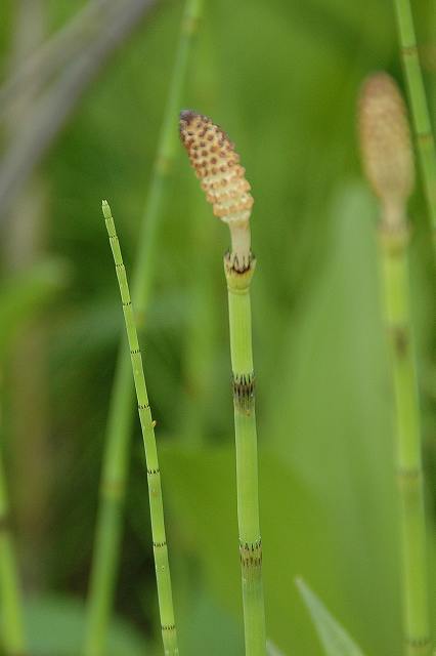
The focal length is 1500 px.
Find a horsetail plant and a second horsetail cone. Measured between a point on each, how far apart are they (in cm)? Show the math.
Horsetail plant: pixel (237, 275), depth: about 24.8 cm
Second horsetail cone: pixel (221, 179), depth: about 24.6 cm
Gap across the image: about 1.6 cm
Depth gap = 24.8 - 24.6 = 0.2 cm
Total distance = sqrt(gap across the image^2 + depth gap^2) = sqrt(1.6^2 + 0.2^2) = 1.6 cm
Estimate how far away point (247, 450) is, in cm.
25.9
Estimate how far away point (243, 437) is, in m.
0.258
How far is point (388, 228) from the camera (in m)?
0.262
